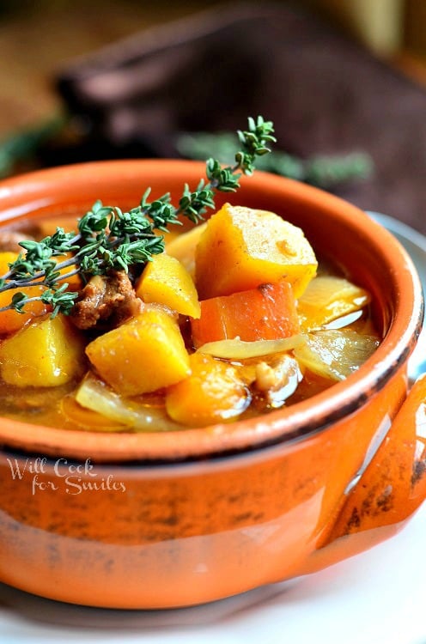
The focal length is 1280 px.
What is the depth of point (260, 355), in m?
0.306
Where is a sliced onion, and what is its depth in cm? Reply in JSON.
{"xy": [122, 408], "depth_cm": 28.9}
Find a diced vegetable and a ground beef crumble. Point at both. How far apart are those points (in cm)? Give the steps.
Diced vegetable: at (251, 252), depth ≈ 31.0 cm
Ground beef crumble: at (106, 301), depth ≈ 30.1 cm
Gap in the image plane ≈ 3.7 cm
Depth gap = 31.0 − 30.1 = 0.9 cm
Total distance = √(gap in the image plane² + depth gap²) = √(3.7² + 0.9²) = 3.8 cm
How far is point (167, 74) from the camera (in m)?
0.600
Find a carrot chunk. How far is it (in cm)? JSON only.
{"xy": [248, 315], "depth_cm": 30.8}
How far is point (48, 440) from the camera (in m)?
0.268
